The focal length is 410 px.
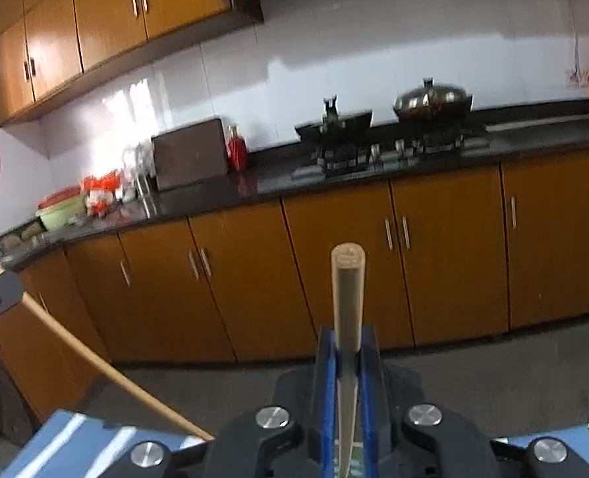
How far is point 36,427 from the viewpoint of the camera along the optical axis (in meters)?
1.359

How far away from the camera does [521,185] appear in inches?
46.86

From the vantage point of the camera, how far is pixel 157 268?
1.629 meters

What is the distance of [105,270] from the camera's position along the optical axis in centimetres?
171.2

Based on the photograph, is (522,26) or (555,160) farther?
(522,26)

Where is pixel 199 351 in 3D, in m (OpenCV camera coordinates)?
(-0.439, 0.505, 1.753)

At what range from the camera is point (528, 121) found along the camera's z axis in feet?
5.156

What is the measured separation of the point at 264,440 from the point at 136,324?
6.245ft

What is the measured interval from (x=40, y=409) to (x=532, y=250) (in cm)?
209.0

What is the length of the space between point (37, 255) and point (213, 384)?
99.3cm

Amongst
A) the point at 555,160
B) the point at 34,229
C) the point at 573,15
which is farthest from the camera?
the point at 34,229

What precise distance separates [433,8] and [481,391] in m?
1.608

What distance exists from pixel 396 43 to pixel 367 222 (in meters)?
0.888

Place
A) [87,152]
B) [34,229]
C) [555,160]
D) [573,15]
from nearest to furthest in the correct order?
[555,160]
[573,15]
[34,229]
[87,152]

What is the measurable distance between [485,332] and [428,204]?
1.899 feet

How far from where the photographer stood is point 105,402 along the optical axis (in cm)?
166.7

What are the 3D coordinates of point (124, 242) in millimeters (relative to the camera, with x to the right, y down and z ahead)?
(-731, 15, 1627)

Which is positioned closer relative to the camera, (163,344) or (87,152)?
(163,344)

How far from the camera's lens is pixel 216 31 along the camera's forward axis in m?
1.686

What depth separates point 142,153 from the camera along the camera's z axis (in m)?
1.990

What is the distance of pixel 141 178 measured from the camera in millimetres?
2039

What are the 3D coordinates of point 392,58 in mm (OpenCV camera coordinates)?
(422, -817, 1657)

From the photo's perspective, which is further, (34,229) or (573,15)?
(34,229)
